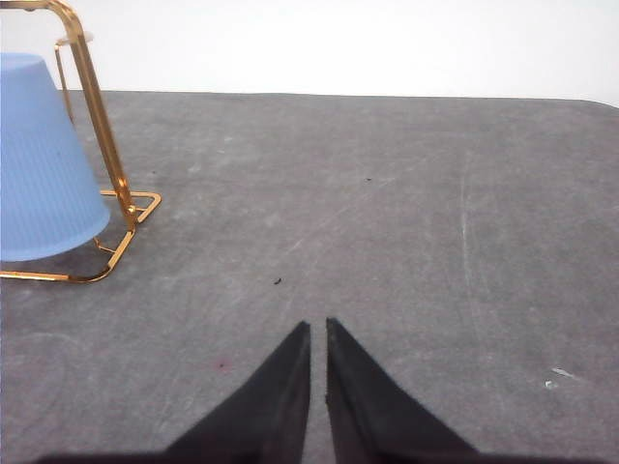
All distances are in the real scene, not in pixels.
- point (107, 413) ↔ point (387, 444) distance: 21 centimeters
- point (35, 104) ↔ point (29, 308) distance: 13 centimeters
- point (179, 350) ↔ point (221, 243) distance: 11 centimeters
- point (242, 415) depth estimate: 8 centimeters
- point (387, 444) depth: 7 centimeters
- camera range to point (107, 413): 23 centimeters
